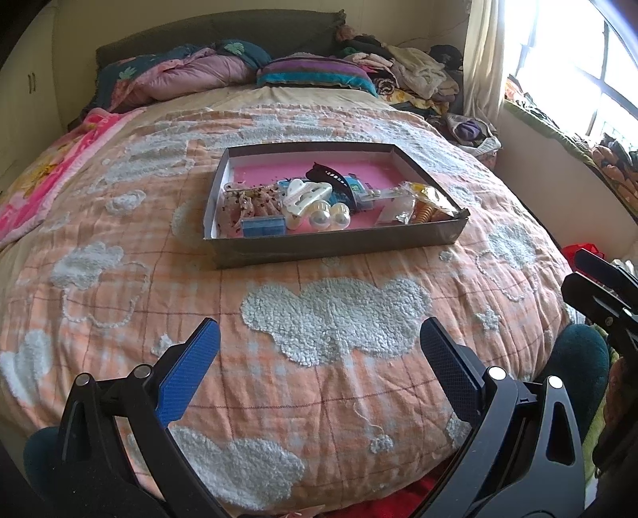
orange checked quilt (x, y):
(335, 318)
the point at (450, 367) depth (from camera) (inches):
3
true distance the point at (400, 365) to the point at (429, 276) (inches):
4
